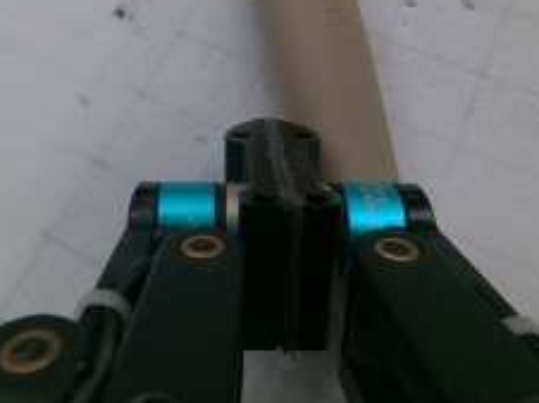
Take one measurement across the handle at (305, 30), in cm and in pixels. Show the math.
Physical size ≈ 1.8 cm
Edge pixels: (267, 40), (360, 17)
Size in pixels = √((360 - 267)² + (40 - 17)²) = 96 px
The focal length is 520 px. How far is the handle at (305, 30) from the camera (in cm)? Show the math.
Distance from the camera = focal length × physical size / size in pixels = 520 × 1.8 / 96 = 9.8 cm
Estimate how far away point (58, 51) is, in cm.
13.5
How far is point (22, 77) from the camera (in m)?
0.133
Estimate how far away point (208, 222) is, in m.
0.077
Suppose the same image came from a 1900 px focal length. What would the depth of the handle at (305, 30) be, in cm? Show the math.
Distance from the camera = focal length × physical size / size in pixels = 1900 × 1.8 / 96 = 35.6 cm
